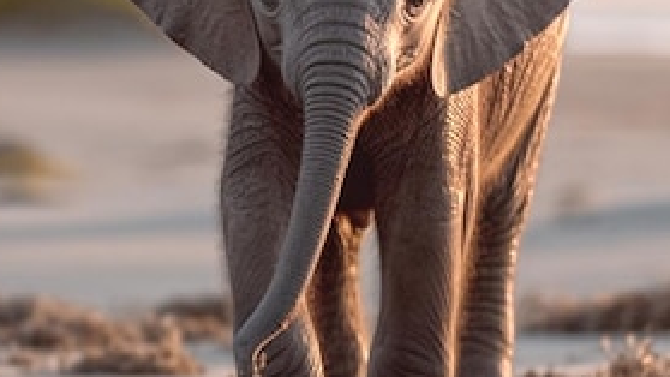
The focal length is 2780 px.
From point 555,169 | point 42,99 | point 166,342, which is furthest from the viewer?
point 42,99

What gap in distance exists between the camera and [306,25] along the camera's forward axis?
29.5 feet

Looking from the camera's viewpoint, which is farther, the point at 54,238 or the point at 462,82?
the point at 54,238

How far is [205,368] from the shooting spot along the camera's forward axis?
13434 mm

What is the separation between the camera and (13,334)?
14813mm

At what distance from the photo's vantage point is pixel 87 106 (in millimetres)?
39874

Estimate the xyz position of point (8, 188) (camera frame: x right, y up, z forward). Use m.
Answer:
(-2.95, 0.00, 25.21)

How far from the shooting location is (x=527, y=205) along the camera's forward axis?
11913 millimetres

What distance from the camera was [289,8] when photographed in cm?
911

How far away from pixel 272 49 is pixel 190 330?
6.01 meters

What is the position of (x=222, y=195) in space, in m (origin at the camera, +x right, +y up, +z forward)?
(-0.40, -0.03, 9.91)

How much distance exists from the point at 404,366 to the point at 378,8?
149 cm

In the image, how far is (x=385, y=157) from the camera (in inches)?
387

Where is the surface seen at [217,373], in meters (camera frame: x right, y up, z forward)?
(-0.56, -0.88, 13.29)

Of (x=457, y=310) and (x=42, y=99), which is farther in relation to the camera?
(x=42, y=99)

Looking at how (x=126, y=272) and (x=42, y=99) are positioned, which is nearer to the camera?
(x=126, y=272)

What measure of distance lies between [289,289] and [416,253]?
52.7 inches

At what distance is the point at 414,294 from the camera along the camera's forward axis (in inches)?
389

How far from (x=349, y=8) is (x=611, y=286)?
9.91 m

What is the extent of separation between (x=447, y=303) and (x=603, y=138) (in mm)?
23826

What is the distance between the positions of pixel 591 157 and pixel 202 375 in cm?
1791

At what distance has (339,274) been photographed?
1063cm

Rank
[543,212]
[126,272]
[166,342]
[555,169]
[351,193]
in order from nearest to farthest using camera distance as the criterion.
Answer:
[351,193], [166,342], [126,272], [543,212], [555,169]
